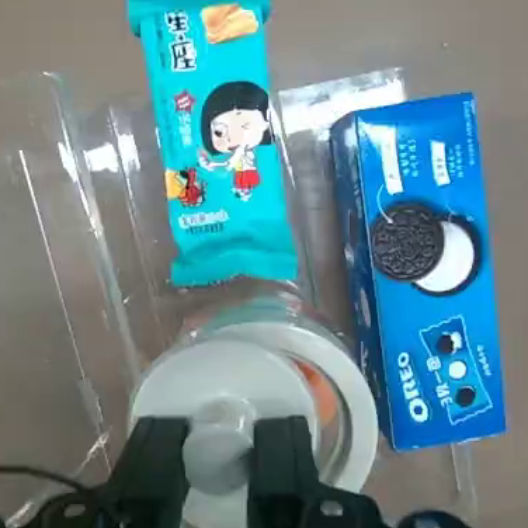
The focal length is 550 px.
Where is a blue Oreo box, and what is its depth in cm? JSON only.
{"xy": [407, 159], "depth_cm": 26.3}
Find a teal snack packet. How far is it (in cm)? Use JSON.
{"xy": [201, 28], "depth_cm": 21.0}
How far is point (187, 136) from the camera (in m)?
0.214
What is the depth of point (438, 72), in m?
0.342
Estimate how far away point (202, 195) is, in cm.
21.6
